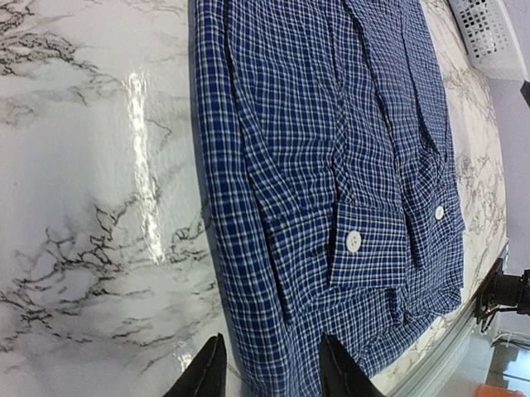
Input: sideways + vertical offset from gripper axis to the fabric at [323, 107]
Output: right: 3.0 cm, up: 7.4 cm
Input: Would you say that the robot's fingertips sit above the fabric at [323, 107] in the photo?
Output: no
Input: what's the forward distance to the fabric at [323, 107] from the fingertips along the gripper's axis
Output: 10.2 cm
